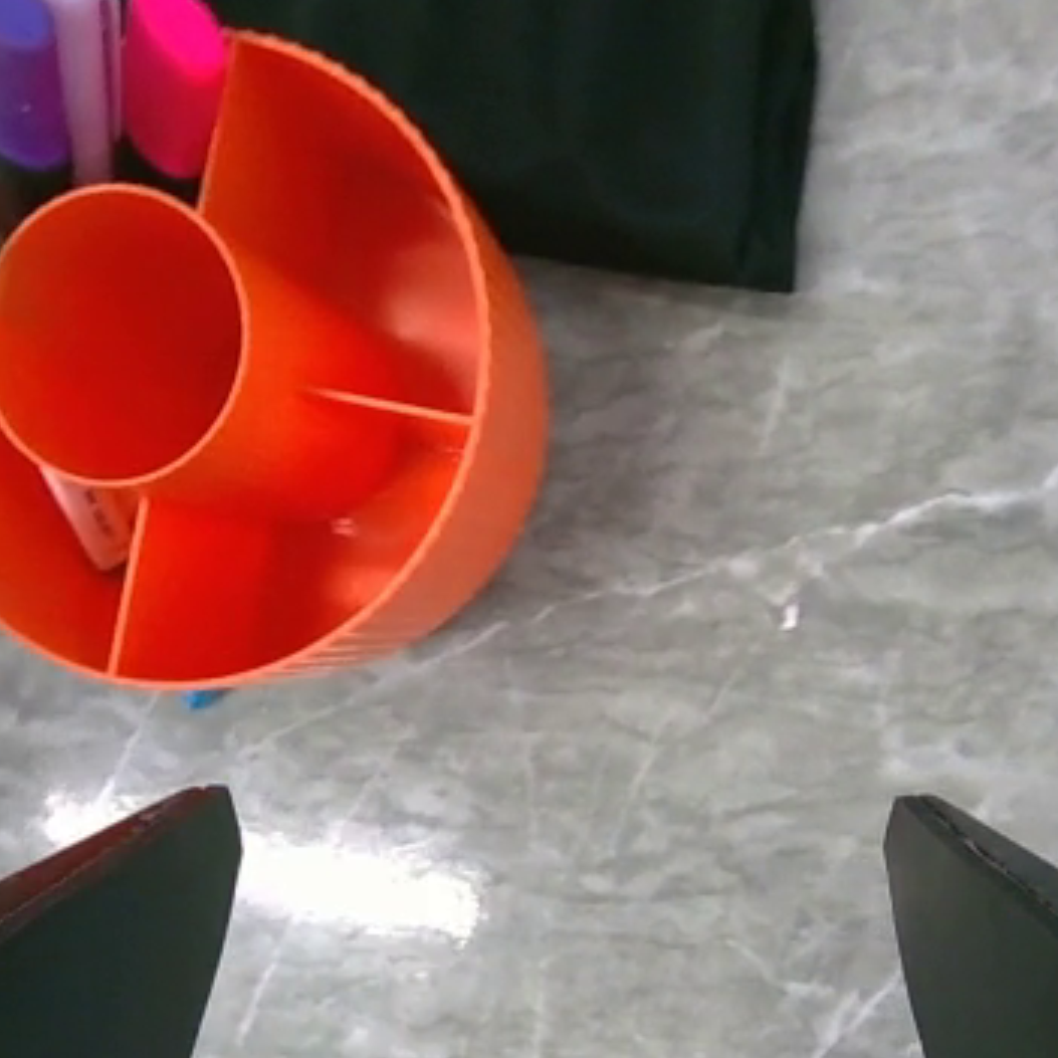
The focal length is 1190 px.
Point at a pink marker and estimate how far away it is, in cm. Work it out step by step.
Pixel: (173, 37)
Edge pixels: (123, 82), (222, 91)
Size in the image = √((222 - 123)² + (91 - 82)²) = 99 px
Actual size ≈ 2.2 cm
Depth = focal length · actual size / size in the image = 1190 · 2.2 / 99 = 26.4 cm
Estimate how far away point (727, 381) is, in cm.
34.0
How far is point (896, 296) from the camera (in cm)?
33.1
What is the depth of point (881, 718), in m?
0.336
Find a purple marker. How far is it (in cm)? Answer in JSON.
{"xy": [1, 31], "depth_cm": 21.6}
